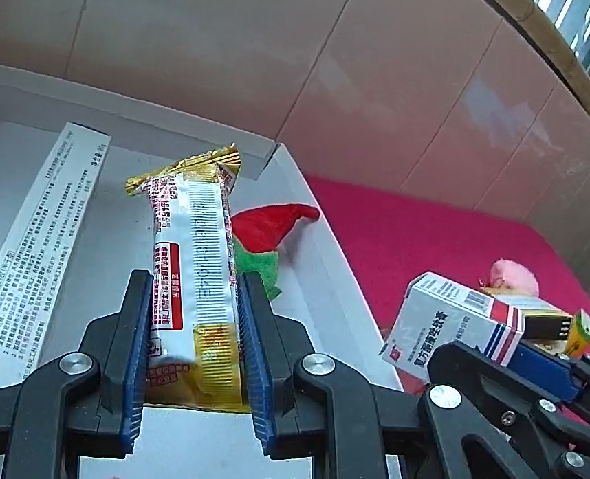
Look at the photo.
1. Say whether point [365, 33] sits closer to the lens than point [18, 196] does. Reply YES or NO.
NO
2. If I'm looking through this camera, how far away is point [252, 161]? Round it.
35 cm
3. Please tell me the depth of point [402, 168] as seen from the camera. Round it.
49 cm
